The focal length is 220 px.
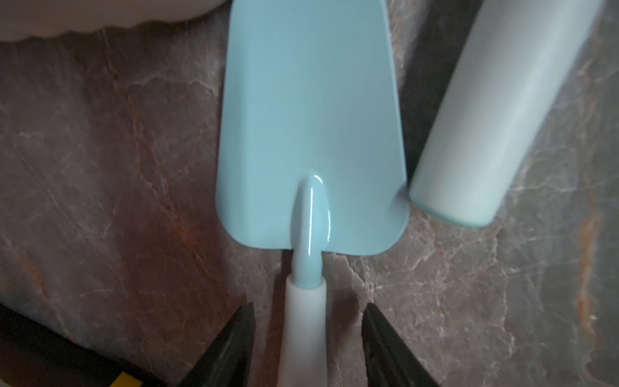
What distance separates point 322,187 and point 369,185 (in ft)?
0.06

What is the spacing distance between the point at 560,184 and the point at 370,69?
8.1 centimetres

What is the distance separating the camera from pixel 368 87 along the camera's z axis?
0.255 ft

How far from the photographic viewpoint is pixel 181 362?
0.13m

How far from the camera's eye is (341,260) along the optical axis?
0.323 ft

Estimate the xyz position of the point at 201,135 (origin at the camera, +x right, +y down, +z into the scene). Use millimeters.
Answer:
(-44, -22, 91)

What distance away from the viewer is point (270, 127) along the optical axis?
0.09m

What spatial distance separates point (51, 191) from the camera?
106 millimetres

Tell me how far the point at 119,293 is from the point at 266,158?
0.367 feet

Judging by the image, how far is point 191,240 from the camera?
4.12 inches

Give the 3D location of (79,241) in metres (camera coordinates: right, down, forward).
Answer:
(-0.118, 0.024, 0.112)

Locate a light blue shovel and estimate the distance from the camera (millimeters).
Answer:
[311,116], 83 millimeters

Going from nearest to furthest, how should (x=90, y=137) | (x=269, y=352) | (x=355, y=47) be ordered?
(x=355, y=47) → (x=90, y=137) → (x=269, y=352)

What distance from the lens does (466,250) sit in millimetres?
91

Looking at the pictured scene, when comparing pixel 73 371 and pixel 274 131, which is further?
pixel 73 371

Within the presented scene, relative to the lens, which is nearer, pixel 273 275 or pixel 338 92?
pixel 338 92

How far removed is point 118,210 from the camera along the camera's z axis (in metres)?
0.10

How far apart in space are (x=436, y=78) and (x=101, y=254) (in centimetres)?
17.1
